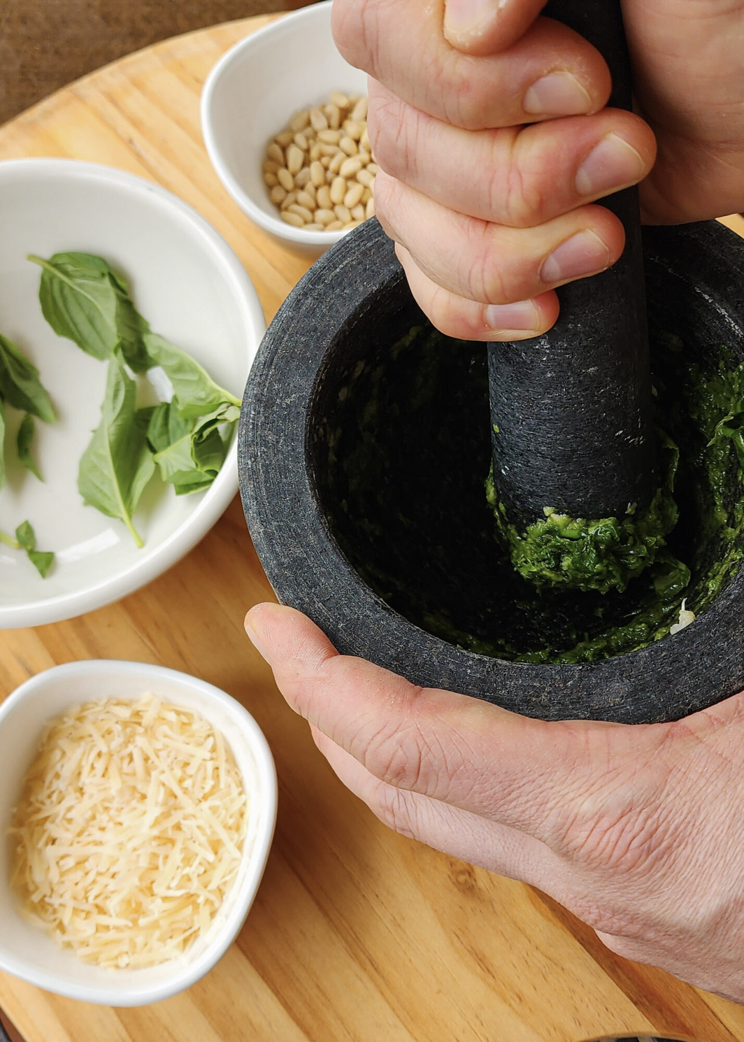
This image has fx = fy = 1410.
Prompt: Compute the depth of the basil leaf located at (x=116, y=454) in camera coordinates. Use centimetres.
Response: 38.8

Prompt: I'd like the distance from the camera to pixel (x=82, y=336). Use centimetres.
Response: 41.1

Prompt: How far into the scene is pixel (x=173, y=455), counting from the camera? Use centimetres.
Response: 38.1

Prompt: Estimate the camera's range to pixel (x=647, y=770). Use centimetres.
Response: 28.1

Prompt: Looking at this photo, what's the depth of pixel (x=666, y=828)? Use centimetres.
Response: 28.4

